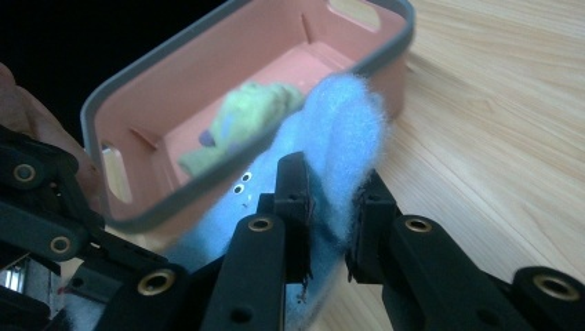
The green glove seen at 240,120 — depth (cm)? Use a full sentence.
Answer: The green glove seen at 240,120 is at a depth of 26.0 cm.
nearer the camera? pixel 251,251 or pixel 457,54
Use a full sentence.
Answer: Of pixel 457,54 and pixel 251,251, the one nearer the lens is pixel 251,251.
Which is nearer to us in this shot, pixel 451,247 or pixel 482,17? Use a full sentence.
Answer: Of pixel 451,247 and pixel 482,17, the camera is closer to pixel 451,247.
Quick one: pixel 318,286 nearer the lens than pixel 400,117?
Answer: yes
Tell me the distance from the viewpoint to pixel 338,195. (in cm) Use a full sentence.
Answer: In this image, the depth of pixel 338,195 is roughly 8.3 cm.
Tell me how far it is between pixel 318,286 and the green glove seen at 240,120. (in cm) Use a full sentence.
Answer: Taking depth into account, pixel 318,286 and the green glove seen at 240,120 are 19.4 cm apart.
